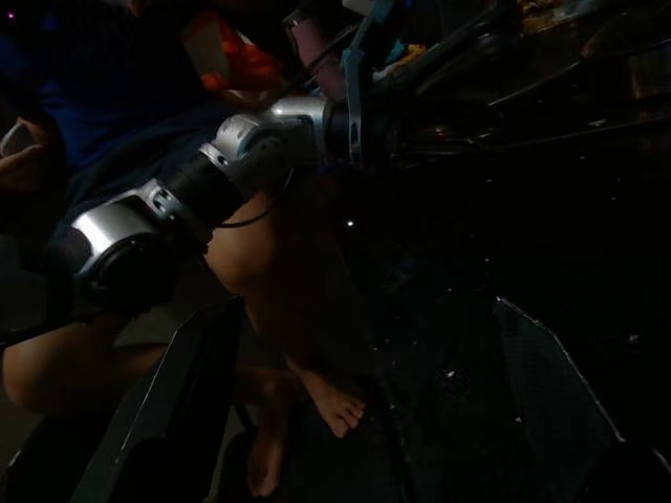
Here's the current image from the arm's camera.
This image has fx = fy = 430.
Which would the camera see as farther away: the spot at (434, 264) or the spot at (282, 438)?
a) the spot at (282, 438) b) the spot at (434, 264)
a
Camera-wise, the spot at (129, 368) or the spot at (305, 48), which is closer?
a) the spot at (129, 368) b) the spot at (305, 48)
a
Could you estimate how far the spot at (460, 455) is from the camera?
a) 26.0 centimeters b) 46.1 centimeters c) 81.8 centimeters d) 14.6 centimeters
d
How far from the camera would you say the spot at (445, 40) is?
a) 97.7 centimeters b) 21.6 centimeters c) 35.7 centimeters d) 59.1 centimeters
d
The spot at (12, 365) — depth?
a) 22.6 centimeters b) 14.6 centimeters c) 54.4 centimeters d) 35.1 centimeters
c
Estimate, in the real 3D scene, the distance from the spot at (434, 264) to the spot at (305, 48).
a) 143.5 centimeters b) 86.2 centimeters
b
